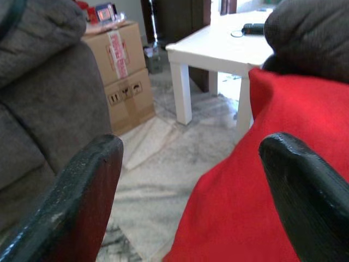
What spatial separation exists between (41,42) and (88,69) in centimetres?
13.1

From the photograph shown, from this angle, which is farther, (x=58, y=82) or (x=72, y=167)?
(x=58, y=82)

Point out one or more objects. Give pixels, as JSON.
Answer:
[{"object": "pillow", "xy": [262, 180]}]

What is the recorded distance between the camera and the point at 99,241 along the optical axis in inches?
2.88

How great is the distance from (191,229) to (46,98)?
441 mm

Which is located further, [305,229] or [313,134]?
[313,134]

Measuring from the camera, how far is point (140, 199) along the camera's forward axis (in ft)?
2.420

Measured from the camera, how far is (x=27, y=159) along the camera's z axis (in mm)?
538

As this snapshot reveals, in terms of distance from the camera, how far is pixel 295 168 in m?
0.072

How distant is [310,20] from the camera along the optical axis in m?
0.269

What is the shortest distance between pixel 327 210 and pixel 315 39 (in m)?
0.283

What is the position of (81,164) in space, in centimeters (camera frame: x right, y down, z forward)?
(-3.0, 1.0, 6.9)

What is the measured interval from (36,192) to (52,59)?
376 mm

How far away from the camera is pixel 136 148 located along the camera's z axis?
0.904 metres

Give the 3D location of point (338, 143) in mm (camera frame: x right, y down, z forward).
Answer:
(173, 12, 232)

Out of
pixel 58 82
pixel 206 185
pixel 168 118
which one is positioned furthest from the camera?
pixel 168 118

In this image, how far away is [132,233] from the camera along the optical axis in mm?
652

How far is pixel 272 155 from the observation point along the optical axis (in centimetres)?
8.8
